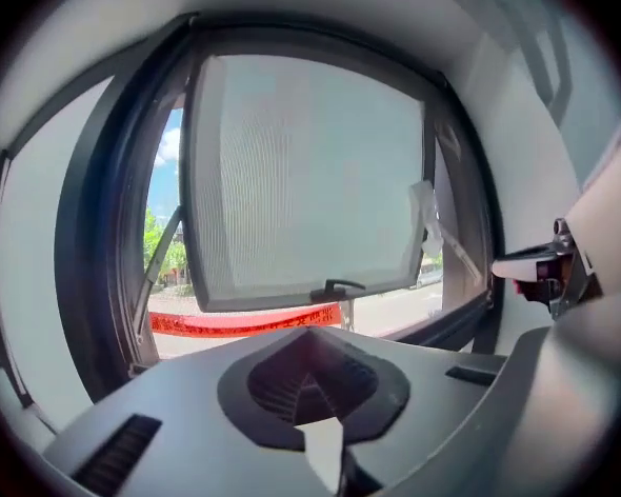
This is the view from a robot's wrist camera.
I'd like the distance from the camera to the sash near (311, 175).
Roughly 0.42m.
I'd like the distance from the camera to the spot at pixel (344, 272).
Roughly 0.54m.
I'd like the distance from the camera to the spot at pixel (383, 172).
Roughly 0.47m.
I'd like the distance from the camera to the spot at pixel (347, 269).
Roughly 0.54m.
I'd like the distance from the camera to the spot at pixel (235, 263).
Roughly 0.44m.
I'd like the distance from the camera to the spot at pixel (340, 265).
Roughly 0.53m.
